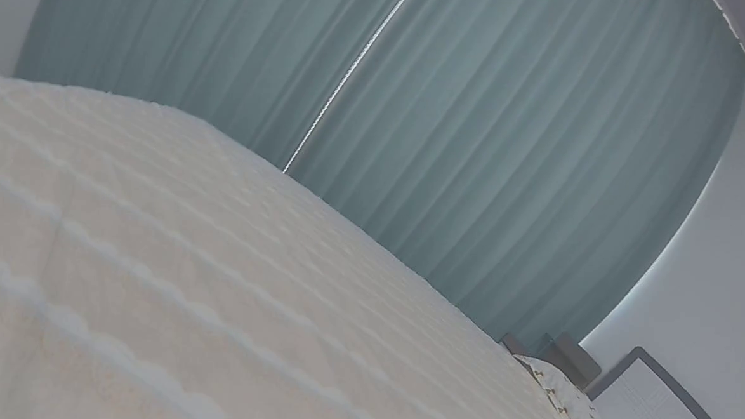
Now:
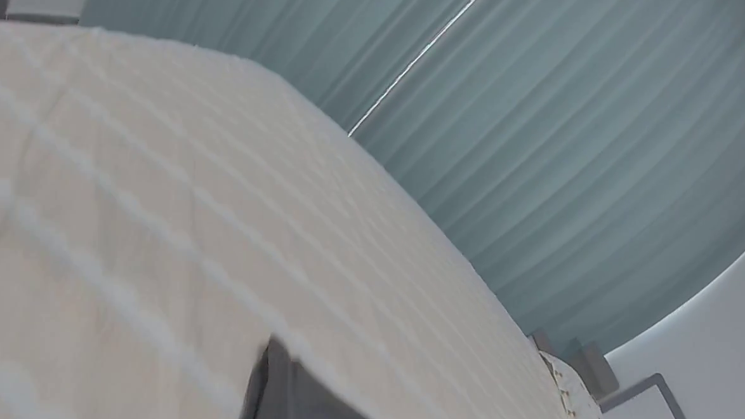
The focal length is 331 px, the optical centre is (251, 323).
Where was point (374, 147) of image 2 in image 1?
[311, 180]
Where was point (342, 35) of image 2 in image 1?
[265, 73]
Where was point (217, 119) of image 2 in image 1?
[117, 153]
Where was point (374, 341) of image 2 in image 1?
[326, 386]
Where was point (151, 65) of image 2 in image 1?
[48, 107]
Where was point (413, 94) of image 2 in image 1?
[342, 121]
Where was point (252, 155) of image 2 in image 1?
[156, 185]
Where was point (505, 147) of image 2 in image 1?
[442, 158]
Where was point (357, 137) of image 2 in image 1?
[292, 172]
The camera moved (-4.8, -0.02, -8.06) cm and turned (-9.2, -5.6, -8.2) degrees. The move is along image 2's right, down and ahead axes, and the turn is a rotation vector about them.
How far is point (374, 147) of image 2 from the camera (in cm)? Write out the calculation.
Same point in image 1: (311, 180)
Lens distortion: too large to triangulate
Estimated depth ≈ 122.6 cm
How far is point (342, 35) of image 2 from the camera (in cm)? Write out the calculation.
Same point in image 1: (265, 73)
Lens distortion: too large to triangulate
Estimated depth ≈ 101.6 cm
